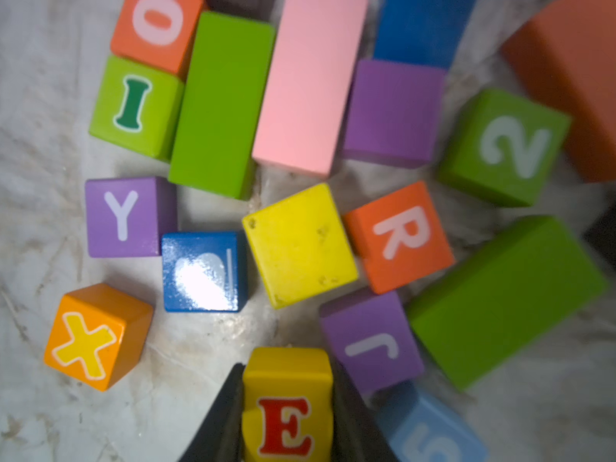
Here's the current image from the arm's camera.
Q: Which way does the plain green block @ (531,276) slide in the picture if it's pulled away from the purple cube @ (130,206), right or left?
A: right
Q: Which arrow key, left or right, moves a cursor on this image from the plain green block @ (531,276) toward the purple cube @ (130,206)?
A: left
